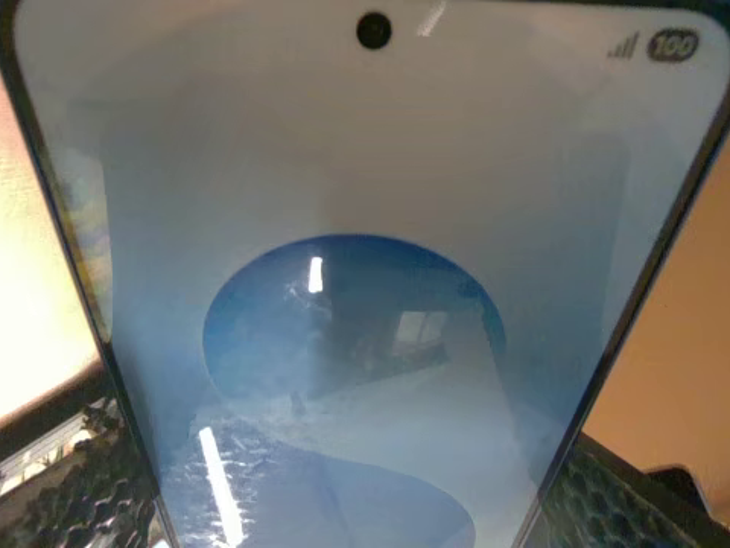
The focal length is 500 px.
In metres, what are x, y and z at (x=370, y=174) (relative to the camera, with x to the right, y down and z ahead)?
(0.001, -0.013, 0.063)

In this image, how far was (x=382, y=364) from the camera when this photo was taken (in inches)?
3.12

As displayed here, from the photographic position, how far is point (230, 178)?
63mm

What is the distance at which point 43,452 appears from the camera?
1.164ft

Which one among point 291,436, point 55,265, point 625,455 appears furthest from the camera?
point 625,455

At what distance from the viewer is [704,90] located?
58 millimetres

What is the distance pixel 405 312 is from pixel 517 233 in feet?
0.065

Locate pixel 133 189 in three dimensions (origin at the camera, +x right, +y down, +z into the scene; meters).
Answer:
(-0.030, -0.011, 0.063)

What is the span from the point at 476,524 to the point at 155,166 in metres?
0.091

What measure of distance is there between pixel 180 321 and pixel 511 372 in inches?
2.08

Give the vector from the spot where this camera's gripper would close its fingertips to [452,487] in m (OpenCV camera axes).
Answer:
(0.020, 0.008, 0.001)

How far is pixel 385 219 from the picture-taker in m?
0.066

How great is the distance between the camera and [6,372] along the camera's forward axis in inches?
10.73

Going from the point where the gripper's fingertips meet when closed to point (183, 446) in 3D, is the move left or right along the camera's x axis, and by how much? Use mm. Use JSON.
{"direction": "left", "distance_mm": 31}

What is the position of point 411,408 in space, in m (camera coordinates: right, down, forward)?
(0.008, 0.023, 0.085)

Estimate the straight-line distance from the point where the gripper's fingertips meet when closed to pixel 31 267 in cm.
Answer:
19.0

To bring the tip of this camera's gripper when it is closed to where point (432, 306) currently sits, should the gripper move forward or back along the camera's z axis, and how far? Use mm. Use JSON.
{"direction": "back", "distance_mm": 22}

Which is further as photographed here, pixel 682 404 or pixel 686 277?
pixel 682 404

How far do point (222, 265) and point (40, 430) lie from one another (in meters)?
0.372

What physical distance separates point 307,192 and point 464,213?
2.1 cm

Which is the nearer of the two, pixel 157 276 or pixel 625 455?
pixel 157 276

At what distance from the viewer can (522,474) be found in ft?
0.306

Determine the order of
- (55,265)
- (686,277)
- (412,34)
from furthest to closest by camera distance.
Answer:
(686,277)
(55,265)
(412,34)

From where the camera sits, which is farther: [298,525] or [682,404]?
[682,404]

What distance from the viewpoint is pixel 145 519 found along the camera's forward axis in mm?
92

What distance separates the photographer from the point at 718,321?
75.6 cm

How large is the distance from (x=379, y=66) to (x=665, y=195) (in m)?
0.041
